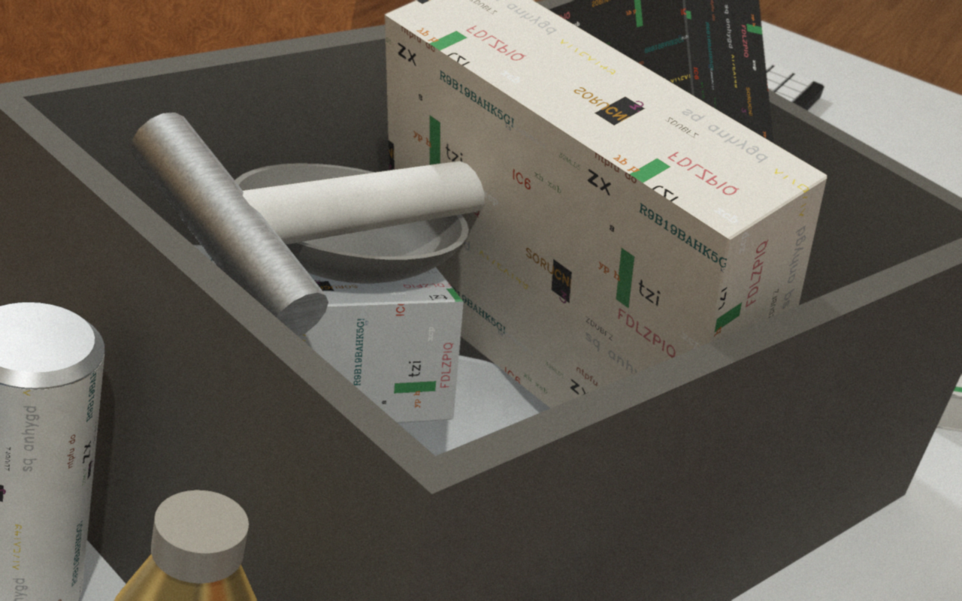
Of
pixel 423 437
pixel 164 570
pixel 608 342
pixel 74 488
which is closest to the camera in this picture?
pixel 164 570

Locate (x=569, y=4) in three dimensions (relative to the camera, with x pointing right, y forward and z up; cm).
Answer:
(4.5, 76.3, 15.0)

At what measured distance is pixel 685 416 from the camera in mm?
582

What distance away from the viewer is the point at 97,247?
600 millimetres

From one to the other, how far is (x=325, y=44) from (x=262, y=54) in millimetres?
39

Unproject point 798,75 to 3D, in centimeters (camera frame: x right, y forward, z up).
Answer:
(27.3, 129.1, 19.3)

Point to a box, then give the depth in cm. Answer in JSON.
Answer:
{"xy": [591, 195], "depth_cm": 63.8}

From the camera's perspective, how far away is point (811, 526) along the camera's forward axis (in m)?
0.75

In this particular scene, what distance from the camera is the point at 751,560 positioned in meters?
0.72

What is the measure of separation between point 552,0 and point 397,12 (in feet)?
0.66

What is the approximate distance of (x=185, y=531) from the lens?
1.572 ft

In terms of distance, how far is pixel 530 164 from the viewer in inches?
26.06

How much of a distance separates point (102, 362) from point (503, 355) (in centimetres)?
24.1

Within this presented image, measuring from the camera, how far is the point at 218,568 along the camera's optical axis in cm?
47.9

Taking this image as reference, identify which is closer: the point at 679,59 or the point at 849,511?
the point at 679,59

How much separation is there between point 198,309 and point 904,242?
39.5 centimetres

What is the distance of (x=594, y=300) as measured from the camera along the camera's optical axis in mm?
672

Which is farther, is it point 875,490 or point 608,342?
point 875,490
